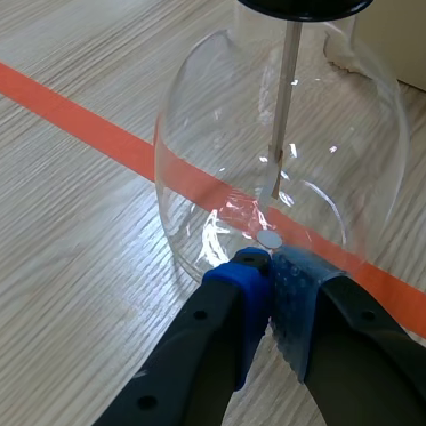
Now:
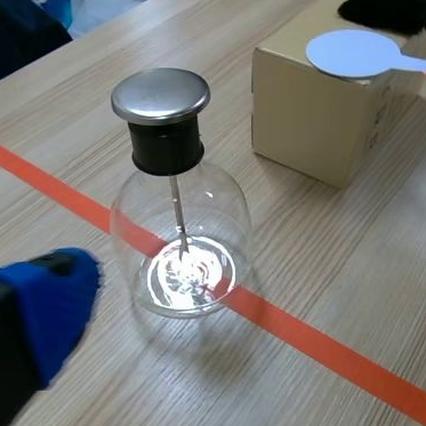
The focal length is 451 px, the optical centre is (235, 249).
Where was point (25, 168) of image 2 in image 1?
out of view
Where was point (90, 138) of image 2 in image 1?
[88, 29]
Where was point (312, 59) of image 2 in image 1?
out of view
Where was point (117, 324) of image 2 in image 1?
[155, 315]
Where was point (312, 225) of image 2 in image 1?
out of view
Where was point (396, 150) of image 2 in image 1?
out of view
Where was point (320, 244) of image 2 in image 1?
out of view
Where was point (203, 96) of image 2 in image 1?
out of view
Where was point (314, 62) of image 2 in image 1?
out of view
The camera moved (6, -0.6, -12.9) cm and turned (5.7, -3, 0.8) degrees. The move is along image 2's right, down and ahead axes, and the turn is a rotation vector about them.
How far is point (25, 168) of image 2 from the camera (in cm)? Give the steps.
Same point in image 1: out of view, so can't triangulate
Estimated depth ≈ 42.8 cm
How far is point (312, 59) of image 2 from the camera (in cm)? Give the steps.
Same point in image 1: out of view, so can't triangulate
Estimated depth ≈ 32.9 cm
